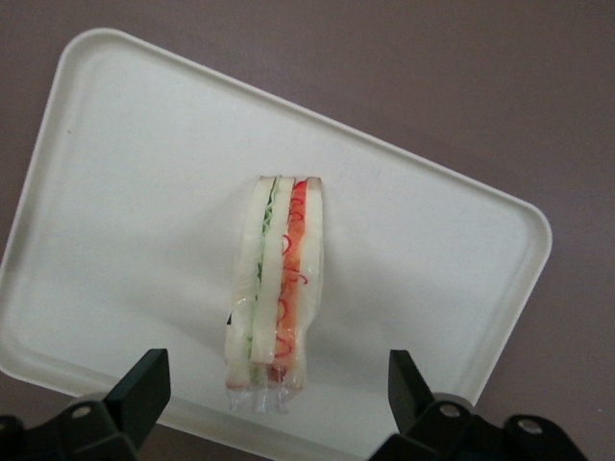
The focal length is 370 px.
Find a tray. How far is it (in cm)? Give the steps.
Pixel: (144, 191)
Endpoints: (24, 186), (487, 380)
Size in pixels = √((487 - 24)² + (380 - 186)²) = 502 px
Physical size ≈ 38.1 cm
Depth = focal length × physical size / size in pixels = 370 × 38.1 / 502 = 28.1 cm
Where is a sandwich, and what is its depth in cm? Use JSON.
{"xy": [278, 287], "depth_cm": 20.9}
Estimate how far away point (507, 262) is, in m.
0.290
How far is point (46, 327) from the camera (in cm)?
28.1
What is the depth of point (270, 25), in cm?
25.8
